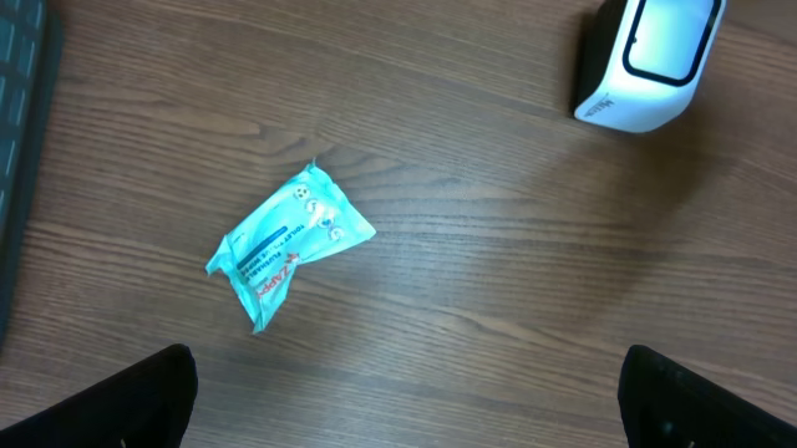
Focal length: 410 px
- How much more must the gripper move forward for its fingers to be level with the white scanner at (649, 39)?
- 12.1 in
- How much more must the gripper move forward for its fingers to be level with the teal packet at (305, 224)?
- 8.8 in
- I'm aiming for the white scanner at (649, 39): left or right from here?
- right
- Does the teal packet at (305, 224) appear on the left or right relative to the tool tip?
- left
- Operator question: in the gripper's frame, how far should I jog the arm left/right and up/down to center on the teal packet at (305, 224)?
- 3.0 in to the left and 2.8 in down
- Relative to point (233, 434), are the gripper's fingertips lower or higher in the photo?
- higher
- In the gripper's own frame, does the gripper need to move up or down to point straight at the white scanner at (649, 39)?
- up
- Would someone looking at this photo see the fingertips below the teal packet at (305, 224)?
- yes
